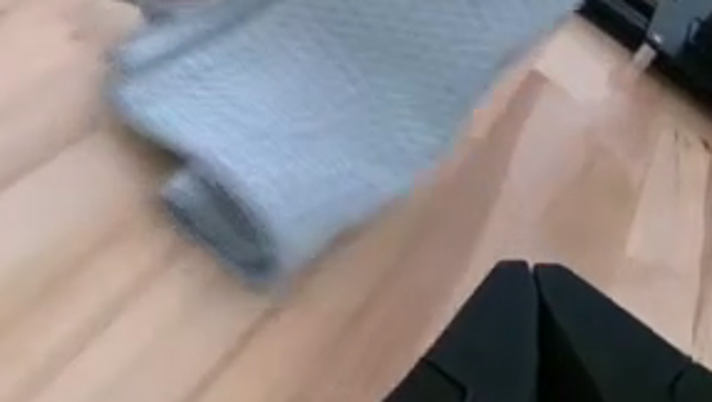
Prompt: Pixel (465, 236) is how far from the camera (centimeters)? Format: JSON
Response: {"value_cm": 35.0}

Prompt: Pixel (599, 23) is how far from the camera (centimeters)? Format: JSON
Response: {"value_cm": 56.4}

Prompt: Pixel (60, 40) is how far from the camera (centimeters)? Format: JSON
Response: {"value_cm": 33.0}

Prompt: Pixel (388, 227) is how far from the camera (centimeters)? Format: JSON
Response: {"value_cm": 33.4}

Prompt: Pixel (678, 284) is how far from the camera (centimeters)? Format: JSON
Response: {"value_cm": 39.2}

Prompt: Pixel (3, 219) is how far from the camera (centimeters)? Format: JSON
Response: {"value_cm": 26.7}

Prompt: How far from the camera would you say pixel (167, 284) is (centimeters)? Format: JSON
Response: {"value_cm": 27.5}

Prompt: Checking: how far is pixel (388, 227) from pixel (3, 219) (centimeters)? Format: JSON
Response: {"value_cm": 14.0}

